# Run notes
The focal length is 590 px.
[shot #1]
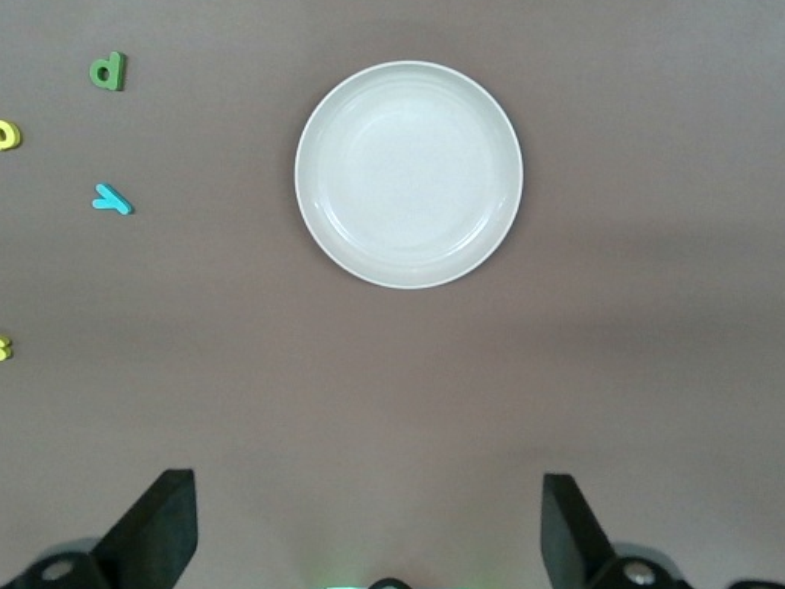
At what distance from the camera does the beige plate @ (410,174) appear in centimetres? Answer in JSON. {"answer_cm": 53.1}
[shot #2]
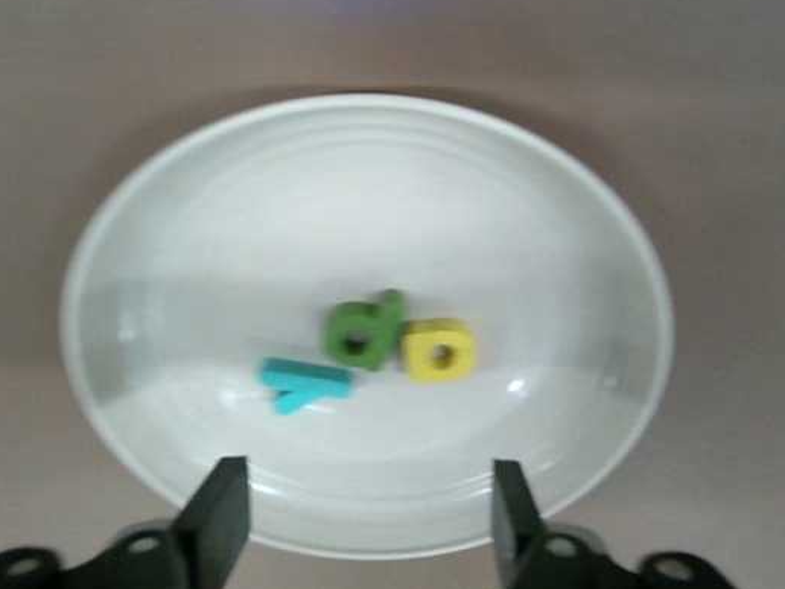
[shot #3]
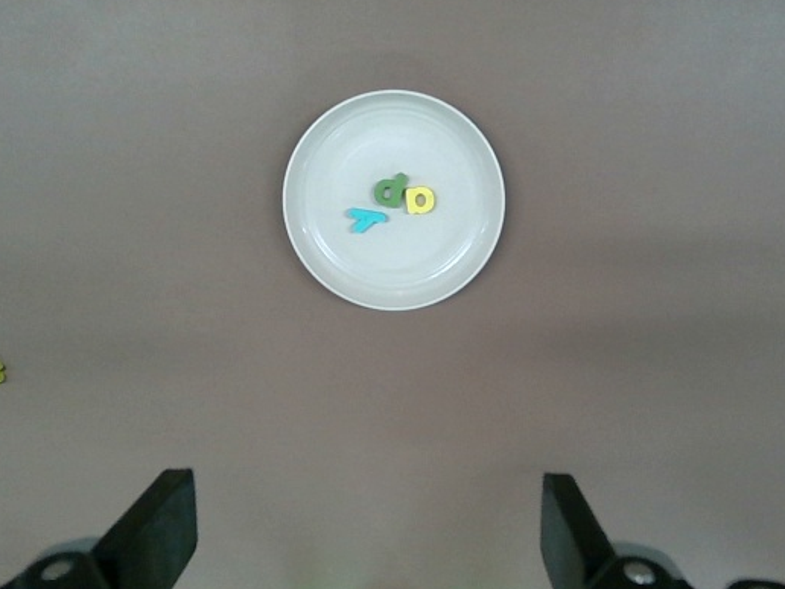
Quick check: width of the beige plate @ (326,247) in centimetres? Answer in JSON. {"answer_cm": 19.9}
